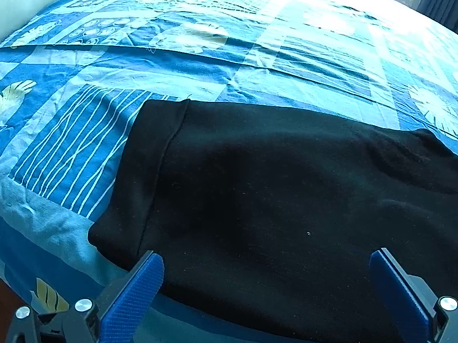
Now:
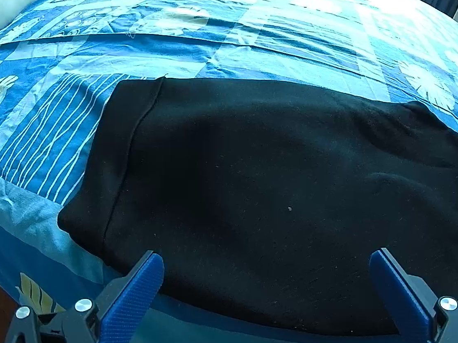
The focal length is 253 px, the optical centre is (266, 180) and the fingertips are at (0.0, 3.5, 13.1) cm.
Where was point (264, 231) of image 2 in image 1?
[286, 254]
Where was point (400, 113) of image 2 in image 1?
[410, 141]
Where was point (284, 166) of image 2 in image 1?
[304, 194]
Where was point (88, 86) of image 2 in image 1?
[110, 101]
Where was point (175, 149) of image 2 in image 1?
[204, 173]
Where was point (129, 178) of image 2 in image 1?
[159, 200]
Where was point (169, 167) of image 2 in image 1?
[199, 190]
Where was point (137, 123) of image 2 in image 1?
[166, 145]
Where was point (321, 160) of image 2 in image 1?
[337, 188]
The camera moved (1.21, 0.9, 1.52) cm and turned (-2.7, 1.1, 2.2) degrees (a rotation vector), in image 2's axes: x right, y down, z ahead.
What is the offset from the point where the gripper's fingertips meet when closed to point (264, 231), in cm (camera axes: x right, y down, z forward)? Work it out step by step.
Match in image 1: (286, 254)
Lens distortion: small
Corrected for the turn = (286, 254) rotated by (2.7, -1.1, -2.2) degrees = (283, 240)
Disparity in x = 283 - 264 = 19 px
Pixels from centre = 283 - 266 = 17 px
Depth = (focal length × move right - pixels from centre × move ahead) / disparity = (253 × 1.21 - 17 × 1.52) / 19 = (306.13 - 25.84) / 19 = 280.29 / 19 = 14.8 cm
Right of the camera = (x - centre x) × depth / focal length = (264 - 266) × 14.8 / 253 = -0.1 cm
Down from the camera = (y - centre y) × depth / focal length = (231 - 180) × 14.8 / 253 = 3.0 cm
Offset = (right, down, depth) - fingertips = (-0.1, 3.0, 14.8) - (0.0, 3.5, 13.1) = (-0.1, -0.5, 1.7) cm
Would closing now pinch that exact spot? no
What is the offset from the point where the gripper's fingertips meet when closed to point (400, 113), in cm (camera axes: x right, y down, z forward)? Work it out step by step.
Match in image 1: (410, 141)
Lens distortion: too large to triangulate
Estimated depth ≈ 23.3 cm
Right of the camera ≈ 14.1 cm
Down from the camera ≈ -7.0 cm
Offset = (right, down, depth) - fingertips = (14.1, -7.0, 23.3) - (0.0, 3.5, 13.1) = (14.1, -10.5, 10.2) cm
Would closing now pinch that exact spot? no
